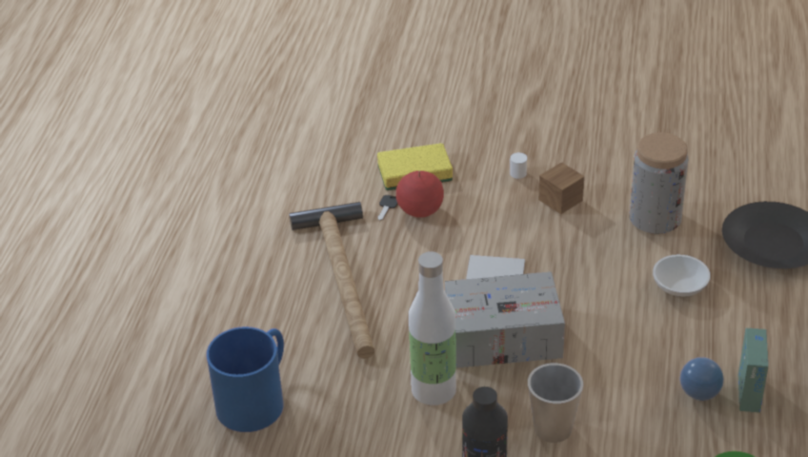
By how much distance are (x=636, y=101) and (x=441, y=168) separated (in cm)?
38.9

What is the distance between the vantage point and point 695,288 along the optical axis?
6.893ft

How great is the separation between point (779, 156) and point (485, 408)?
0.82 m

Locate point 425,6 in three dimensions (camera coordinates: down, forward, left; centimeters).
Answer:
(-41.1, 271.5, -4.0)

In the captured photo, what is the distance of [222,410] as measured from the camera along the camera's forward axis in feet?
6.27

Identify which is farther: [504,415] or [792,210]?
[792,210]

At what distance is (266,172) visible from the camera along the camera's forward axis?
2.35m

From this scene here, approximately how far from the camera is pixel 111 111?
97.94 inches

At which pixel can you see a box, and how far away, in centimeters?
[506,319], 197.3 centimeters

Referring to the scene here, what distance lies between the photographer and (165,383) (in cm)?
199.6

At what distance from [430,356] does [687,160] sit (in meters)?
0.53

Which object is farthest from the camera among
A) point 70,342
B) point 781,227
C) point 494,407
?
point 781,227

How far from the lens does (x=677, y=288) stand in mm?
2101

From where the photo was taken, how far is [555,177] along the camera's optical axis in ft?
7.33

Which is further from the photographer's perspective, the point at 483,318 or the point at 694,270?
the point at 694,270

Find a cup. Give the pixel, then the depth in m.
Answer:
[555, 400], 1.912 m

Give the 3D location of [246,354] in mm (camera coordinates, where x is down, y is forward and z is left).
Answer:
(168, 1954, 210)

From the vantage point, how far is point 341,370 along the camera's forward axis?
2.00m

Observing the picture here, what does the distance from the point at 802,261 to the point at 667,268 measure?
0.639ft
